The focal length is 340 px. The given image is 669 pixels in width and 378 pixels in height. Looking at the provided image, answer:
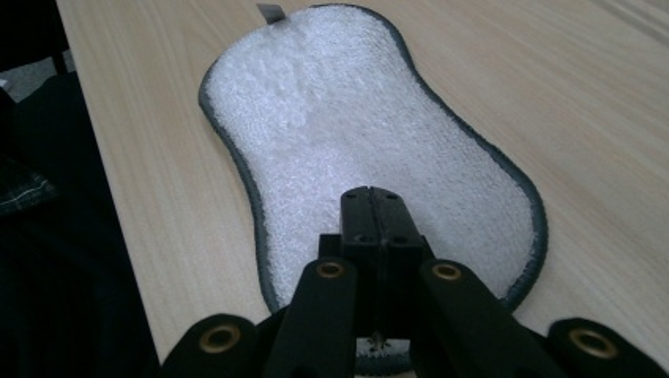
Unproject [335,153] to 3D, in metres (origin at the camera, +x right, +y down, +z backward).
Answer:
(0.001, -0.015, -0.145)

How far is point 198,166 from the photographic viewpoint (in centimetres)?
16.1

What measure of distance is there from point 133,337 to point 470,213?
0.715 ft

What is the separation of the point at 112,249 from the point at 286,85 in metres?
0.184

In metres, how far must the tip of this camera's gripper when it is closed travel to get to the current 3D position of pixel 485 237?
0.043

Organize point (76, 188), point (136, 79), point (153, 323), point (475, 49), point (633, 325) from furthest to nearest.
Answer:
point (76, 188) > point (136, 79) > point (475, 49) > point (153, 323) > point (633, 325)

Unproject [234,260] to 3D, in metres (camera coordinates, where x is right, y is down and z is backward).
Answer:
(-0.040, 0.029, -0.138)

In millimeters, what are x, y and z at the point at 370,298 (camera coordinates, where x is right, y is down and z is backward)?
(8, 24, -76)

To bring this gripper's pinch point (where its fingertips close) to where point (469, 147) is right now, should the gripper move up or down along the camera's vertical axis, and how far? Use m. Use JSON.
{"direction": "up", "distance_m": 0.022}

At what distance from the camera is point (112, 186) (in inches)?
6.49

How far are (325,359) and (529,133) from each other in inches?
5.09

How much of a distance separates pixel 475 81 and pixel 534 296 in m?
0.093

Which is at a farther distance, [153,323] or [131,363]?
[131,363]

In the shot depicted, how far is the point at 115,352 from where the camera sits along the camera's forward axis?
21.0 cm

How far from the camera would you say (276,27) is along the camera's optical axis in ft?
0.587

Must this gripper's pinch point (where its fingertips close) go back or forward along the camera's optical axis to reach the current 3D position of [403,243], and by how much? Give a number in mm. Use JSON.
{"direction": "back", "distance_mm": 35}

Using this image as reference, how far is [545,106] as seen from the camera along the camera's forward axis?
142 mm

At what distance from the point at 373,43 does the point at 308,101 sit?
4.3 cm

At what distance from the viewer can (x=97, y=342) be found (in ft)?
0.687

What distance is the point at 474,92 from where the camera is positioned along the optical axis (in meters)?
0.151

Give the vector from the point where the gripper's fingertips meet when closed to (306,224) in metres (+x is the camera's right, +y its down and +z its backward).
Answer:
(-0.019, 0.007, -0.017)

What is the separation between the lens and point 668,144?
126 mm

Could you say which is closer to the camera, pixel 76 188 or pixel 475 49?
pixel 475 49

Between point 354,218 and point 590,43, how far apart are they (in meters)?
0.145

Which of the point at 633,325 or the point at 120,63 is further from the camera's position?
the point at 120,63

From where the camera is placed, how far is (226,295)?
132 mm

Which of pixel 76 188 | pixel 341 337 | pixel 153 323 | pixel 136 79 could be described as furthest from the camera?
pixel 76 188
